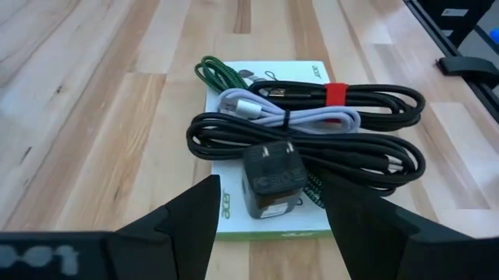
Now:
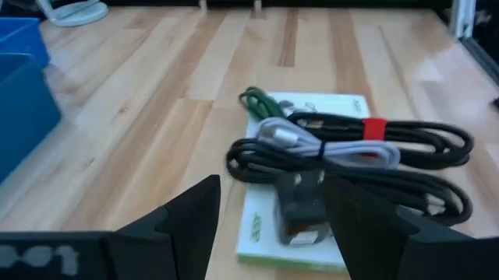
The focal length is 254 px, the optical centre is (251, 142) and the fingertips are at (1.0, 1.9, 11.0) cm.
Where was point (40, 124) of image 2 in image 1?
out of view
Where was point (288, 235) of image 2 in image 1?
[259, 209]
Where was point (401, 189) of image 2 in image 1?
[363, 152]
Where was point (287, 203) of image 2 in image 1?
[256, 178]
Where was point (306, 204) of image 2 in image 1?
[275, 178]
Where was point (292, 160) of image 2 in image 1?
[257, 132]
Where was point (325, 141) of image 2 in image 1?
[289, 110]
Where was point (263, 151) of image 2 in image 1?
[226, 125]
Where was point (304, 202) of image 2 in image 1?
[274, 176]
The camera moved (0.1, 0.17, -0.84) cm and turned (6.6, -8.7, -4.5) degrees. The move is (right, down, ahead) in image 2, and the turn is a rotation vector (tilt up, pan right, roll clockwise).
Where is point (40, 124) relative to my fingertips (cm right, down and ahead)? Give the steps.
Match in image 1: out of view, so can't triangulate
Depth by eye ≈ 25.3 cm
Right of the camera ≈ -21.4 cm
Down from the camera ≈ -1.8 cm
From the fingertips = (right, down, depth) − fingertips = (-21.4, -1.8, 25.3) − (1.0, 1.9, 11.0) = (-22.4, -3.7, 14.3) cm
Is that point where the fingertips would close? no
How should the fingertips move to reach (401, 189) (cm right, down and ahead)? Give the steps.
Match in image 1: (363, 152)
Lens distortion: small, but the parallax is too slight for a reliable depth
Depth by eye ≈ 15.0 cm
Right of the camera = (x − centre x) × depth ÷ focal length = (401 − 251) × 15.0 ÷ 254 = 8.9 cm
Down from the camera = (y − centre y) × depth ÷ focal length = (189 − 142) × 15.0 ÷ 254 = 2.8 cm
From the fingertips = (right, down, depth) − fingertips = (8.9, 2.8, 15.0) − (1.0, 1.9, 11.0) = (7.9, 0.9, 4.0) cm
Is that point where the fingertips would close? no
